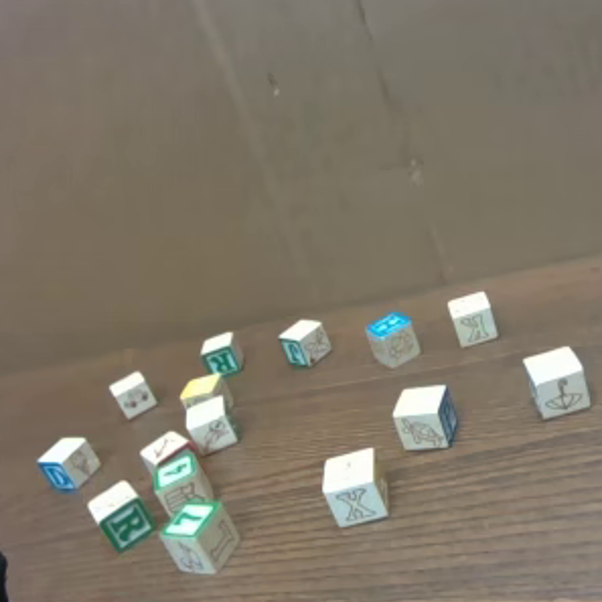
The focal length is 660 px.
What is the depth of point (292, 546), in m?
0.381
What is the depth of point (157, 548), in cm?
42.4
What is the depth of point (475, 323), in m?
0.501
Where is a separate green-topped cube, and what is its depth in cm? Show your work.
Location: (181, 483)
Opposite edges: (159, 495), (202, 472)
Apparent size = √((202 - 159)² + (495 - 472)²) = 49 px
Actual size ≈ 3.2 cm
Distance = focal length · actual size / apparent size = 660 · 3.2 / 49 = 43.1 cm
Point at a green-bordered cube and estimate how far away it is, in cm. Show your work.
Location: (118, 509)
Opposite edges: (106, 492), (139, 541)
Apparent size = √((139 - 106)² + (541 - 492)²) = 59 px
Actual size ≈ 3.9 cm
Distance = focal length · actual size / apparent size = 660 · 3.9 / 59 = 43.6 cm
